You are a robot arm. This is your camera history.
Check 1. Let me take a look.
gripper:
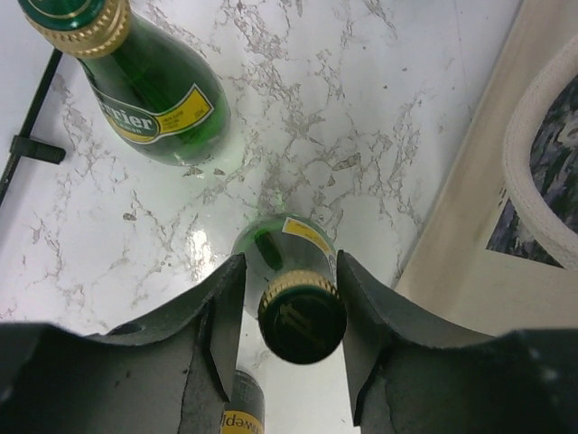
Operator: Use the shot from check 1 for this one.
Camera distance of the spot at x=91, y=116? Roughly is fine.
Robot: ~11 inches
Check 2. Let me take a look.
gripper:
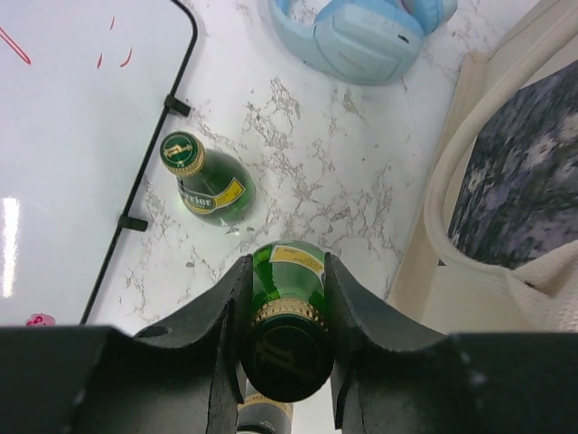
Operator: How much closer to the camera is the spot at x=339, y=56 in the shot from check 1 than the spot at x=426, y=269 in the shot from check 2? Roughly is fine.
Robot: 4 inches
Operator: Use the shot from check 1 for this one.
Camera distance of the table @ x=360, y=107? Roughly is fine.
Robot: ~12 inches
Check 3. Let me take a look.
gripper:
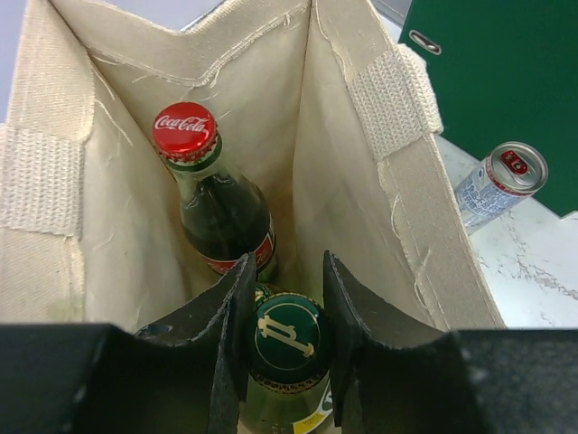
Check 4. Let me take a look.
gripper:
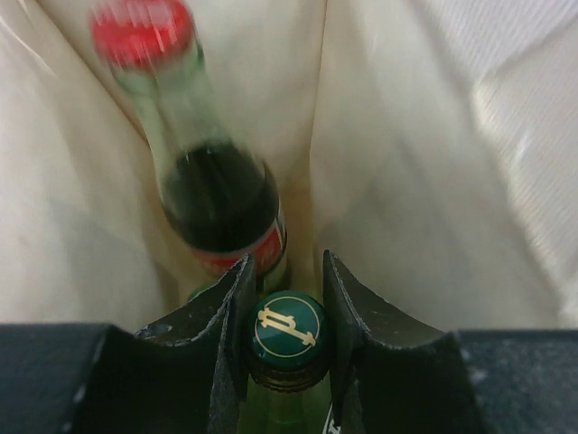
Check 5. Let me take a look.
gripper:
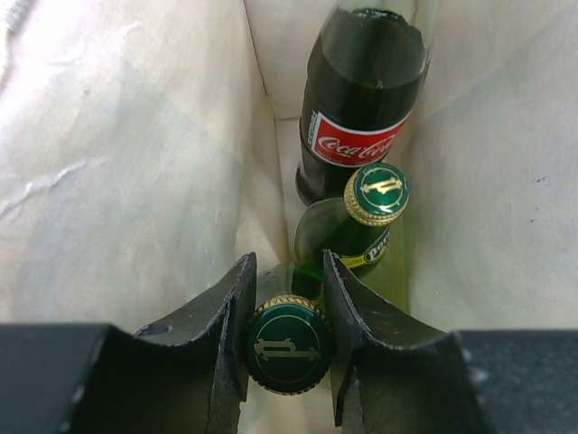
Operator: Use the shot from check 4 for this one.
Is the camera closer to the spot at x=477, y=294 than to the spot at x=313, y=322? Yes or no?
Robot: no
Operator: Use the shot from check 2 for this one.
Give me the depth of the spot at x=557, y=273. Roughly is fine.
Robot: ~5 inches
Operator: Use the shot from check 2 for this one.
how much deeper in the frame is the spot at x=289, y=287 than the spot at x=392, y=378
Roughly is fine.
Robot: ~3 inches
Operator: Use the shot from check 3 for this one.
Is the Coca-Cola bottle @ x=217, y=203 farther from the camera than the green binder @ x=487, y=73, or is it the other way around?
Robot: the green binder
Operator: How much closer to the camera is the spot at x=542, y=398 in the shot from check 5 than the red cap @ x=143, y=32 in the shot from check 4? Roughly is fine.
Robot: 2 inches
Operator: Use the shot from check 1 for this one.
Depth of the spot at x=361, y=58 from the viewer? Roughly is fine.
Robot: ~12 inches
